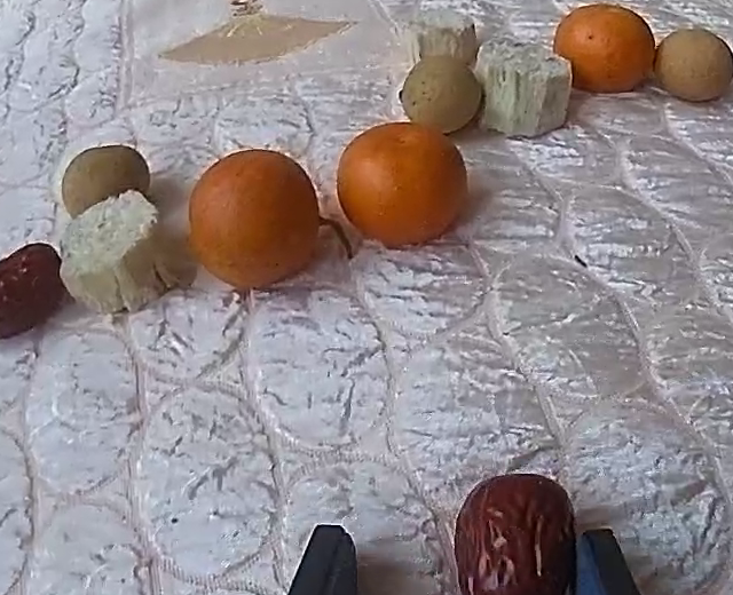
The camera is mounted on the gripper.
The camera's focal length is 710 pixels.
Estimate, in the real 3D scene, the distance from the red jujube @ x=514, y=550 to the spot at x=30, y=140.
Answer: 21.3 cm
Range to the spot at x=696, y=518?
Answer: 12.3 cm
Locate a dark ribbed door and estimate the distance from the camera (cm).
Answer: no dark ribbed door visible
